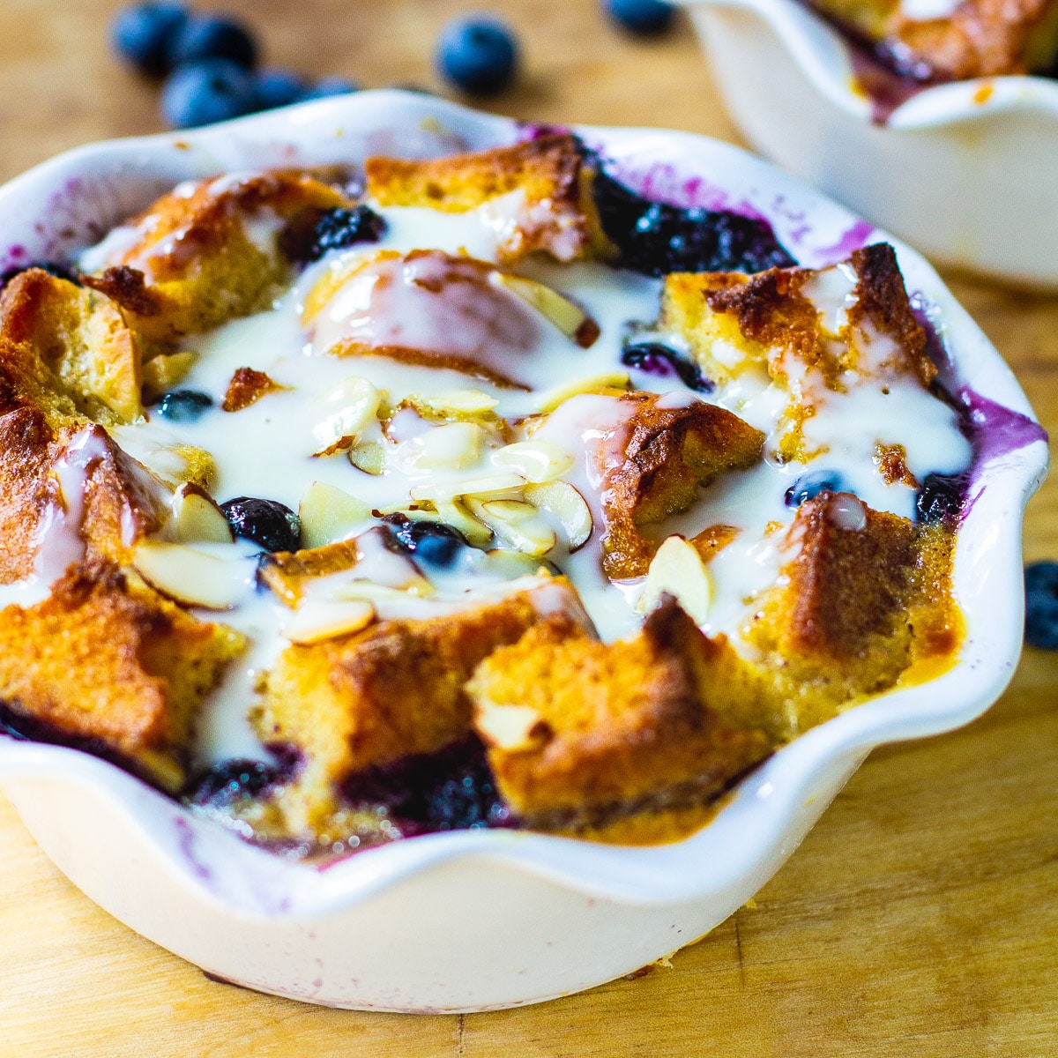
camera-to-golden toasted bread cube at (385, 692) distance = 9 inches
